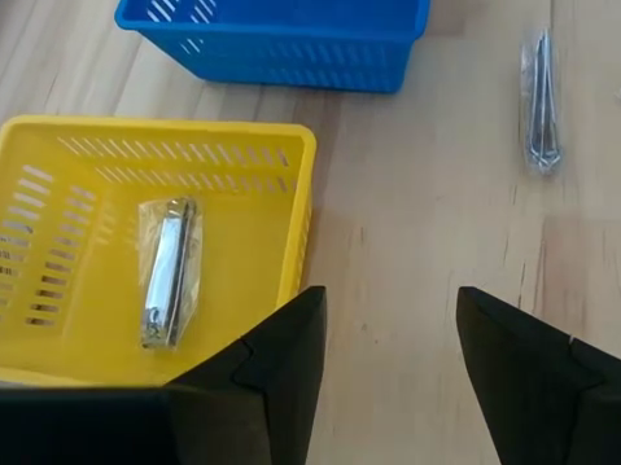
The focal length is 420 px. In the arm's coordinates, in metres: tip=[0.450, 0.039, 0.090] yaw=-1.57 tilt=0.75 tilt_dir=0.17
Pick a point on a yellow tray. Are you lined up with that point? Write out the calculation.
Yellow tray: at (39, 295)
Spot straight below the gripper: (409, 351)
Offset right in the image ~ -0.183 m
Offset up in the image ~ 0.027 m
Image right, in the arm's axes = (cos(yaw), sin(yaw)) = (cos(-1.57), sin(-1.57)) = (0.001, -1.000)
Image up, in the arm's axes = (-sin(yaw), cos(yaw)) = (1.000, 0.001)
Move = offset right * image right + offset up * image up = -0.183 * (0.001, -1.000) + 0.027 * (1.000, 0.001) = (0.027, 0.183) m
New position = tip + move = (0.450, 0.039) + (0.027, 0.183) = (0.477, 0.222) m
Distance to move = sqrt(0.027**2 + 0.183**2) = 0.185 m
Lined up (within 0.02 m)? 0.185 >= 0.02, so no
